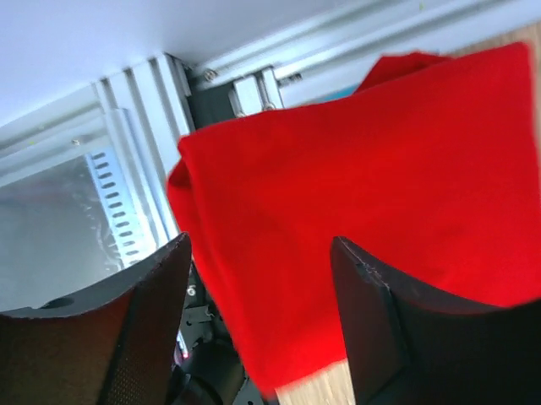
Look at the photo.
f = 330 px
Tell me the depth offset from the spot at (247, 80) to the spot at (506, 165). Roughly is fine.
Close to -7 centimeters.
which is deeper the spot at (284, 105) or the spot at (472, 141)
The spot at (284, 105) is further.
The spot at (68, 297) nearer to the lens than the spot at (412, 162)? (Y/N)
Y.
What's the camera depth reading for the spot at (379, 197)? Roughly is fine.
It's about 26 centimeters away.
